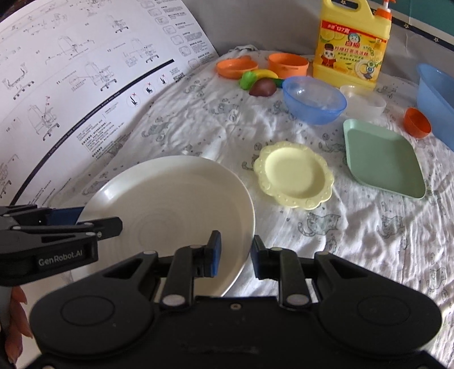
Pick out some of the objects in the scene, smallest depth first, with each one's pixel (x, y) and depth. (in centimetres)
1. yellow scalloped plate: [292, 174]; 25.1 cm
2. green square tray: [379, 157]; 26.6 cm
3. clear plastic bowl: [363, 104]; 28.7 cm
4. yellow detergent bottle: [352, 44]; 29.8 cm
5. blue translucent bowl: [313, 101]; 32.6 cm
6. brown toy vegetable: [265, 87]; 35.6 cm
7. small orange cup: [286, 65]; 37.2 cm
8. small orange cup: [233, 68]; 43.5 cm

